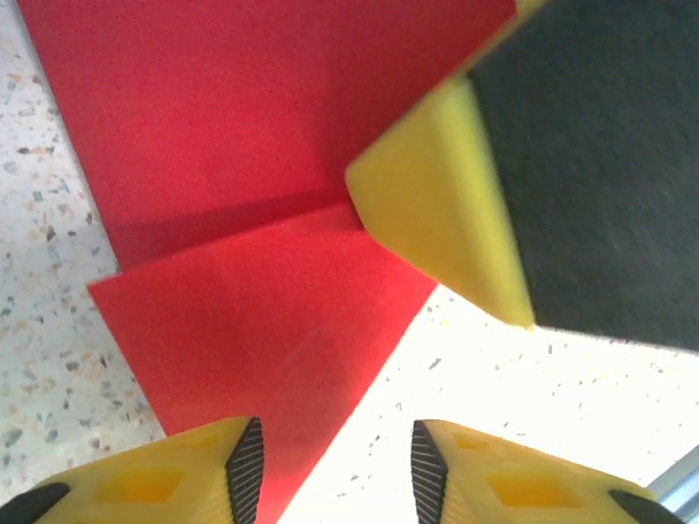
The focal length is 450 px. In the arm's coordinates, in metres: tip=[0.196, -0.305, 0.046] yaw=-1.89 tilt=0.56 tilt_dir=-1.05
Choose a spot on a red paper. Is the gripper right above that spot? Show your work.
Red paper: pixel (217, 115)
Going straight down, the gripper lands at: (291, 391)
Offset right in the image ~ -0.019 m
Offset up in the image ~ 0.073 m
Image right, in the arm's axes = (cos(yaw), sin(yaw)) = (cos(-1.89), sin(-1.89)) = (-0.314, -0.949)
Image up, in the arm's axes = (-sin(yaw), cos(yaw)) = (0.949, -0.314)
Move = offset right * image right + offset up * image up = -0.019 * (-0.314, -0.949) + 0.073 * (0.949, -0.314) = (0.075, -0.005) m
Goal = tip + move = (0.196, -0.305) + (0.075, -0.005) = (0.271, -0.310) m
Length of the move = sqrt(0.075**2 + (-0.005)**2) = 0.075 m
Lined up (within 0.02 m)? 0.075 >= 0.02, so no
